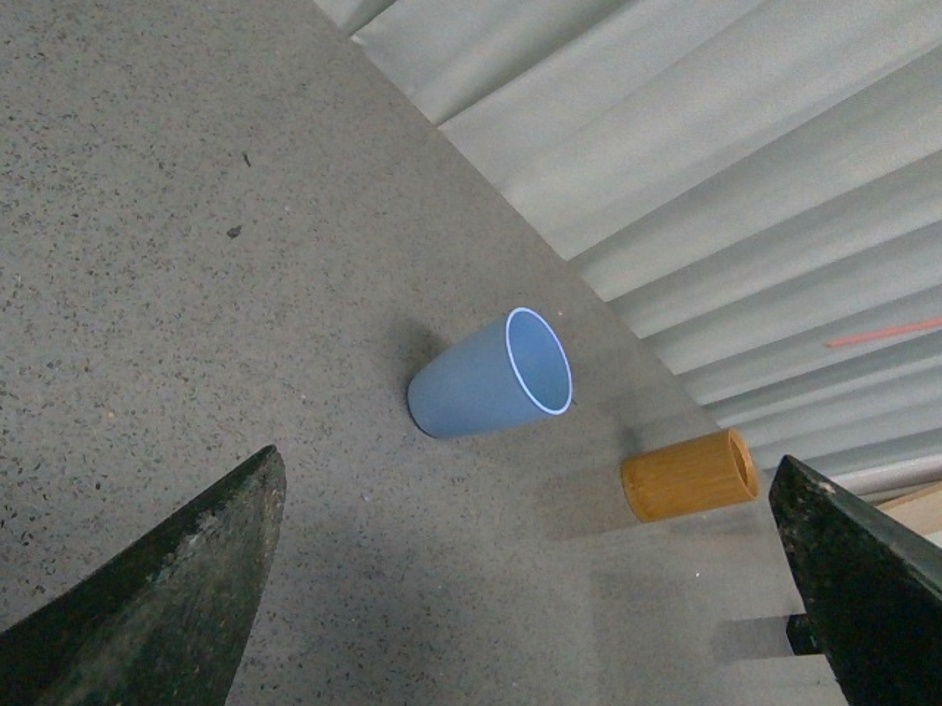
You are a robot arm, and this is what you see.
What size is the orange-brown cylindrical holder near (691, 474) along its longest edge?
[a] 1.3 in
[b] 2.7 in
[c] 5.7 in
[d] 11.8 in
c
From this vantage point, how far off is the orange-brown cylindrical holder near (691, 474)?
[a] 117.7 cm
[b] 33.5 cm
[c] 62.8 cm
c
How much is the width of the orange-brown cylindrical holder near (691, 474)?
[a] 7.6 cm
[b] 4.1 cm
a
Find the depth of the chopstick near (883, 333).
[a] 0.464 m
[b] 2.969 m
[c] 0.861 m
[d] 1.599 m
c
